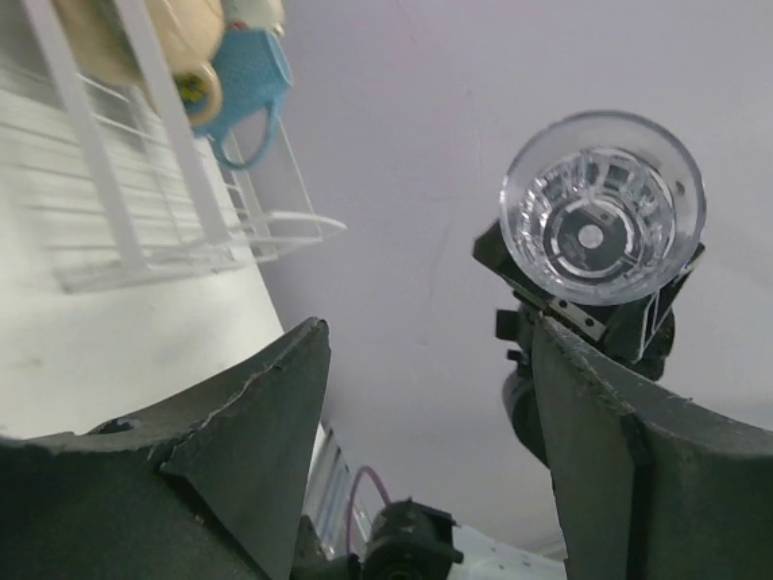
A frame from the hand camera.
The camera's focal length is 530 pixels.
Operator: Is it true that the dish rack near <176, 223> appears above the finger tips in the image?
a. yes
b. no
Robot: a. yes
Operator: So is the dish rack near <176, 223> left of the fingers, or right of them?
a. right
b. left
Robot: b. left
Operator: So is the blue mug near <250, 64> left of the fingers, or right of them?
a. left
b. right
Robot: a. left
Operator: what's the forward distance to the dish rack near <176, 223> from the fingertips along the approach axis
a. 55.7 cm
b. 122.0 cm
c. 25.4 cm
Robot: c. 25.4 cm
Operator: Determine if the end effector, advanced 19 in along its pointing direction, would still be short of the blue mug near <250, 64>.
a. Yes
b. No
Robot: b. No
